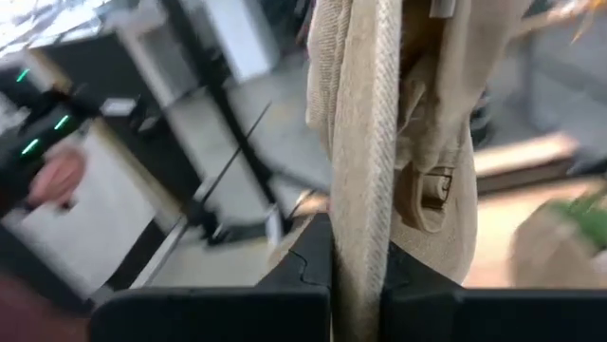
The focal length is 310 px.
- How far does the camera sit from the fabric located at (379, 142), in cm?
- Around 6.7 centimetres.
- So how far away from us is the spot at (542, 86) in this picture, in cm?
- 266.8 centimetres from the camera.
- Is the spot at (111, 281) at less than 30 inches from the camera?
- Nope
